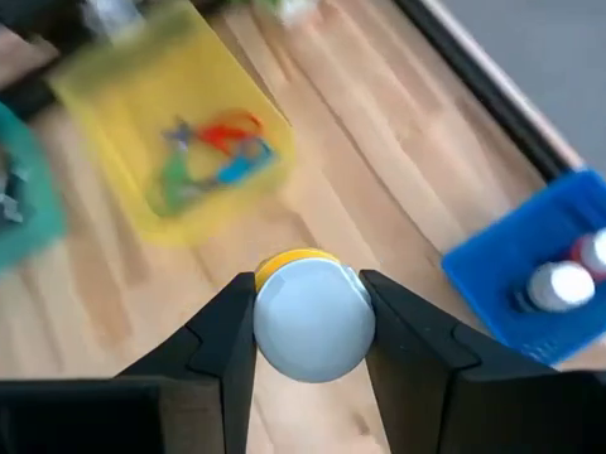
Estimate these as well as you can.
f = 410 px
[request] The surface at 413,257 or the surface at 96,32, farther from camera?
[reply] the surface at 96,32
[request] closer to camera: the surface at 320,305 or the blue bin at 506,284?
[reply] the surface at 320,305
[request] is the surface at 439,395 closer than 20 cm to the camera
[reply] yep
